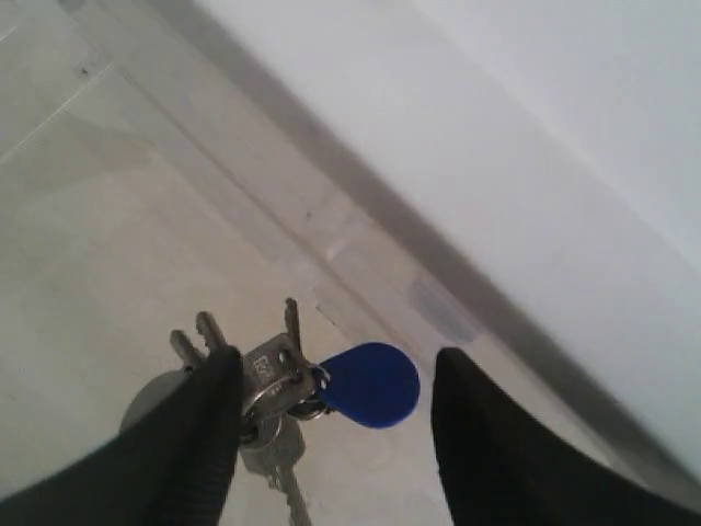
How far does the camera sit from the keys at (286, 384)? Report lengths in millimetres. 175 mm
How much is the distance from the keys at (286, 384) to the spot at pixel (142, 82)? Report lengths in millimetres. 195 mm
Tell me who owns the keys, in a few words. Can't tell from the photo.
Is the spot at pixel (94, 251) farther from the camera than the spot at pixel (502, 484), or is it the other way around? the spot at pixel (94, 251)
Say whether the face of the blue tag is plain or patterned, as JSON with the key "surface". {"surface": "plain"}
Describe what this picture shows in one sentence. A bunch of metal keys with a blue teardrop-shaped fob lies on a pale surface between two dark gripper fingers, beside a white object.
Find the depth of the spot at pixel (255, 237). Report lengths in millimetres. 282 mm
